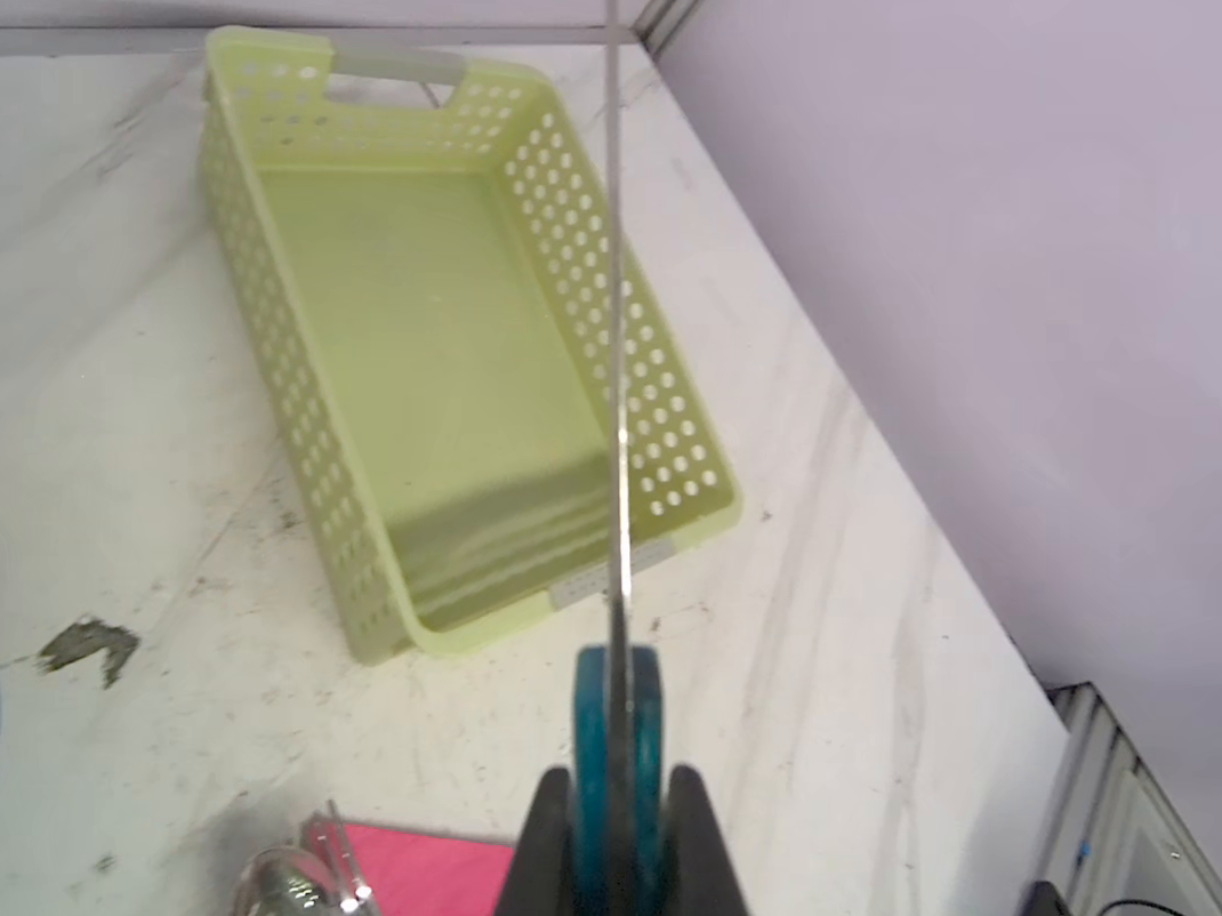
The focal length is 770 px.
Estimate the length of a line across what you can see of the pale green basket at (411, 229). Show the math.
Physical size ≈ 29.3 cm
Edge pixels: (362, 50), (535, 620)
Size in pixels = √((535 - 362)² + (620 - 50)²) = 596 px
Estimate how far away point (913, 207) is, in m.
0.68
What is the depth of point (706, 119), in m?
0.79
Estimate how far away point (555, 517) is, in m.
0.46
